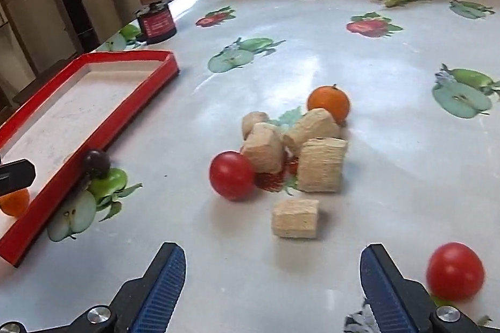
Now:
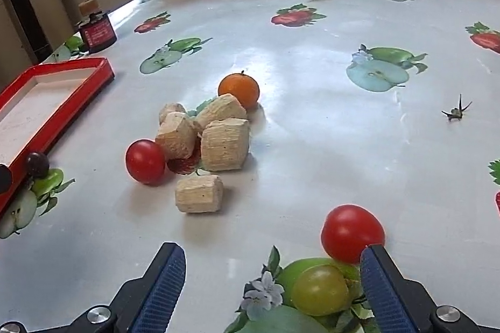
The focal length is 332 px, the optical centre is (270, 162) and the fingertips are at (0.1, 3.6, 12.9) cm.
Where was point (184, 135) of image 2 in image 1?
[275, 149]
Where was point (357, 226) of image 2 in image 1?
[463, 265]
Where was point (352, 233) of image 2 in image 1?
[458, 272]
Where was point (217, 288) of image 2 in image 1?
[316, 320]
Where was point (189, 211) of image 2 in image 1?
[284, 236]
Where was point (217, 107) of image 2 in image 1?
[311, 123]
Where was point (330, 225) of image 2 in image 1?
[438, 263]
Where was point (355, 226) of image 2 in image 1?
[461, 265]
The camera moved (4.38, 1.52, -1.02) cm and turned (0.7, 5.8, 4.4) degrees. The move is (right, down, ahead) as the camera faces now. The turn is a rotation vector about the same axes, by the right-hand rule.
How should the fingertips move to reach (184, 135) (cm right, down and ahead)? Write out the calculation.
Same point in image 1: (275, 149)
Lens distortion: small
Without the rotation = (275, 149) rotated by (-0.7, -5.8, -4.4) degrees = (240, 154)
Parallax in x = 240 − 184 = 56 px
Pixels from centre = 240 − 270 = -30 px
Depth = (focal length × move right − pixels from centre × move ahead) ÷ parallax = (332 × 4.38 − (-30) × (-1.02)) ÷ 56 = (1454.16 − 30.6) ÷ 56 = 1423.56 ÷ 56 = 25.4 cm
Right of the camera ≈ -6.8 cm
Down from the camera ≈ -2.2 cm
From the fingertips = (right, down, depth) − fingertips = (-6.8, -2.2, 25.4) − (0.1, 3.6, 12.9) = (-6.9, -5.8, 12.5) cm
Would the fingertips close on that exact spot? no
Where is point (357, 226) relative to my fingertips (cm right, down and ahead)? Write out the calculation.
Same point in image 1: (463, 265)
Lens distortion: too large to triangulate
Depth ≈ 16.1 cm
Right of the camera = (x − centre x) × depth ÷ focal length = (357 − 270) × 16.1 ÷ 332 = 4.2 cm
Down from the camera = (y − centre y) × depth ÷ focal length = (226 − 162) × 16.1 ÷ 332 = 3.1 cm
From the fingertips = (right, down, depth) − fingertips = (4.2, 3.1, 16.1) − (0.1, 3.6, 12.9) = (4.1, -0.5, 3.2) cm
Would the fingertips close on that exact spot? no
